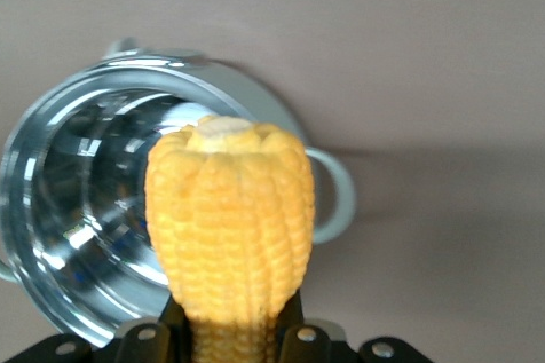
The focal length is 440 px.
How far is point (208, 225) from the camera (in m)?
0.12
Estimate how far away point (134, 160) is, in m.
0.42
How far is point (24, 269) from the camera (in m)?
0.35
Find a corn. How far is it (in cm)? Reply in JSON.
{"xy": [229, 196], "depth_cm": 11.3}
